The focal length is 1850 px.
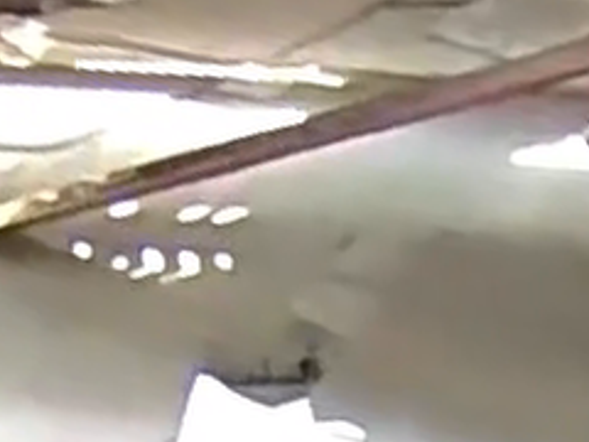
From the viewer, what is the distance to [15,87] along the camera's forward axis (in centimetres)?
261.9

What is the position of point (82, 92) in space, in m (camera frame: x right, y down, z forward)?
(-0.289, -0.176, 2.614)

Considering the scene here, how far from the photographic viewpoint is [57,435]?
72.69 inches

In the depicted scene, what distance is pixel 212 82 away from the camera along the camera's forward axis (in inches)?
101.80

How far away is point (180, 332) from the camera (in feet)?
6.58

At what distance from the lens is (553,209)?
7.096 ft

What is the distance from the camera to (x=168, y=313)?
204.1 cm

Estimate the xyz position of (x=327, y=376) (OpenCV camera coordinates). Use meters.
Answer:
(0.032, 0.152, 1.813)

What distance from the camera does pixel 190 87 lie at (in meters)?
2.57

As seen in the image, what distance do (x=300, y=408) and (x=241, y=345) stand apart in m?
0.27

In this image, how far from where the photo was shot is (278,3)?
284.5cm

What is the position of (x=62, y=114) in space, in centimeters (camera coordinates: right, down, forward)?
(-30.7, -14.2, 254.7)

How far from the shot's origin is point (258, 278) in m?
2.08
